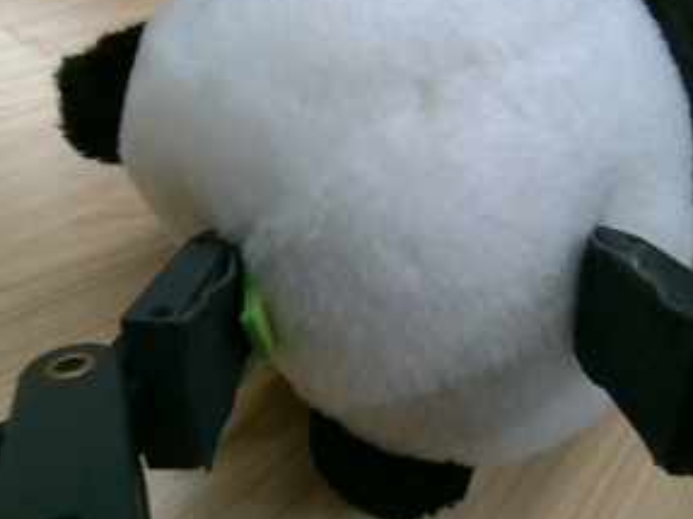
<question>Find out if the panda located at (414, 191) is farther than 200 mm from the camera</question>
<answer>Nope</answer>
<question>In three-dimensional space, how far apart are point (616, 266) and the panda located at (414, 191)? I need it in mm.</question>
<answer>Approx. 35 mm</answer>
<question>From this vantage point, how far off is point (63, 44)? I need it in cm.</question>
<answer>Approx. 21.5 cm</answer>
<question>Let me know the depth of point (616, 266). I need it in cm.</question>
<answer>Approx. 8.0 cm</answer>
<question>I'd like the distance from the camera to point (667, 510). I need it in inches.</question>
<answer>Approx. 6.1 in</answer>
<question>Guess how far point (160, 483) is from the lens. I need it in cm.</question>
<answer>Approx. 12.9 cm</answer>
